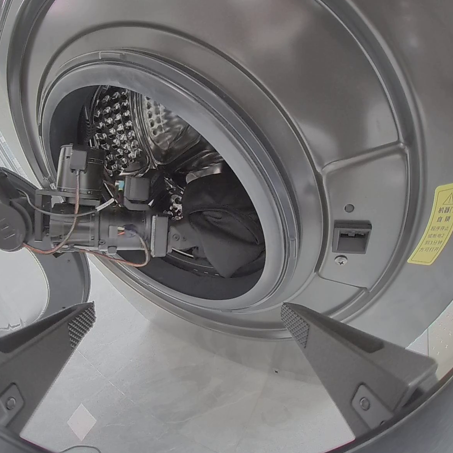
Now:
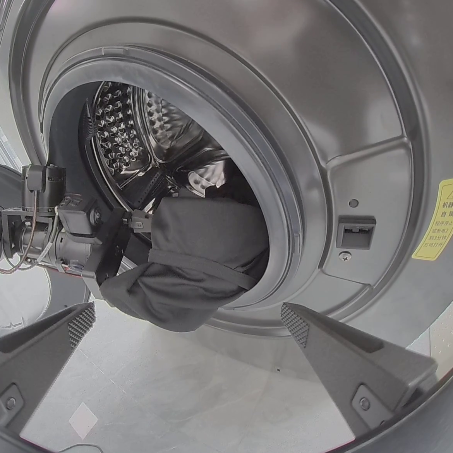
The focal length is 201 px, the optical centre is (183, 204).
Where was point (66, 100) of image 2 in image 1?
[65, 103]
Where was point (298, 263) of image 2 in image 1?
[295, 267]
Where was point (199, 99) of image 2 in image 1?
[195, 104]
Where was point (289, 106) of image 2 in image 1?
[284, 111]
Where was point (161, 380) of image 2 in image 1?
[159, 382]
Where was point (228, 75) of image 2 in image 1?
[224, 80]
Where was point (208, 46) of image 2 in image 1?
[204, 51]
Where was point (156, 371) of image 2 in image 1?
[154, 372]
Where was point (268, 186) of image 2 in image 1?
[264, 190]
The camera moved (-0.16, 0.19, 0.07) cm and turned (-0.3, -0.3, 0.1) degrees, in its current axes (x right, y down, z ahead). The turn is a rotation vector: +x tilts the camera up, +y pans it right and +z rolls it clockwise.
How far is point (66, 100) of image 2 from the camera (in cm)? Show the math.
Match in image 1: (65, 103)
Lens distortion: too large to triangulate
Estimated depth ≈ 16.4 cm
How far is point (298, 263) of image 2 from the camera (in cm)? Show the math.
Match in image 1: (295, 267)
Lens distortion: too large to triangulate
Estimated depth ≈ 13.5 cm
